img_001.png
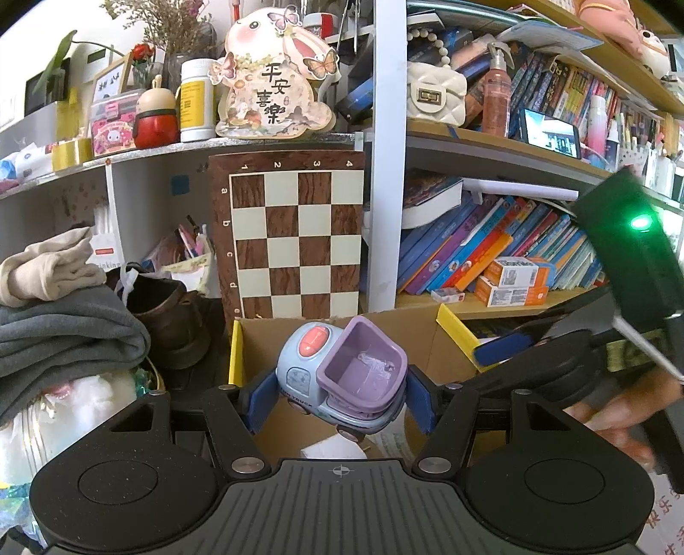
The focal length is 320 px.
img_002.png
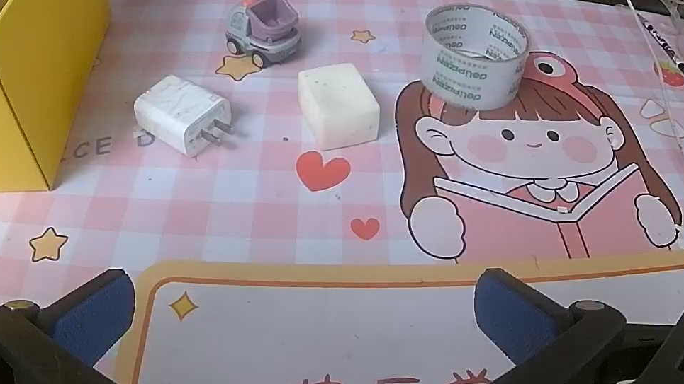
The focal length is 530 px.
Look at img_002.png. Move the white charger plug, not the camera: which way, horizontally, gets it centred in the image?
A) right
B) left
A

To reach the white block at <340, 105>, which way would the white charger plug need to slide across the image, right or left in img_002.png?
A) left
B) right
B

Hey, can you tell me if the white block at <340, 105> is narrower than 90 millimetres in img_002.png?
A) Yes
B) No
A

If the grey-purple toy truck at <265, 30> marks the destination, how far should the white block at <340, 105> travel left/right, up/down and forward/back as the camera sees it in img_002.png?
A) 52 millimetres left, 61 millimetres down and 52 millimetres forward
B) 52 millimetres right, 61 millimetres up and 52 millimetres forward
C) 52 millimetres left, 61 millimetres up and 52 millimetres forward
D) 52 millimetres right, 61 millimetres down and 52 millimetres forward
C

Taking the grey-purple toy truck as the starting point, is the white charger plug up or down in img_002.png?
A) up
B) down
B

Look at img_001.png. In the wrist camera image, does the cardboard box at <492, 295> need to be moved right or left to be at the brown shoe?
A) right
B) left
B

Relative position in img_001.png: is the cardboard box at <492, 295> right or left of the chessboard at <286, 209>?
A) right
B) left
A

